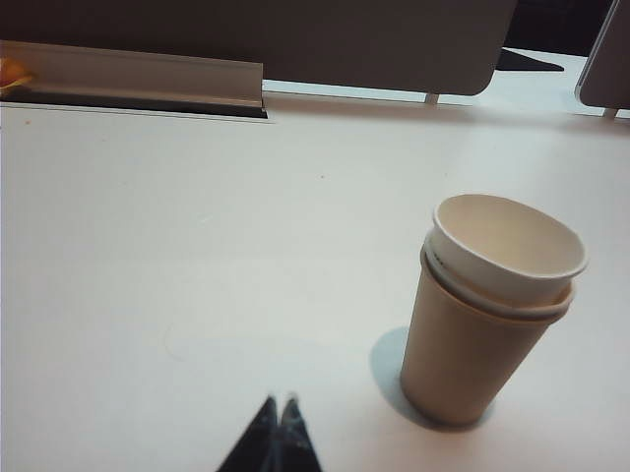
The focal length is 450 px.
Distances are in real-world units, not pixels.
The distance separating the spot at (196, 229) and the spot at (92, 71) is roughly 414 mm.
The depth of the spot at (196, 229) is 392 mm.
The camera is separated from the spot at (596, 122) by 875 mm.
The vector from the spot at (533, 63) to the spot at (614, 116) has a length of 483 mm.
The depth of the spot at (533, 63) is 1328 mm.
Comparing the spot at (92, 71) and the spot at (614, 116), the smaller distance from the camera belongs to the spot at (92, 71).
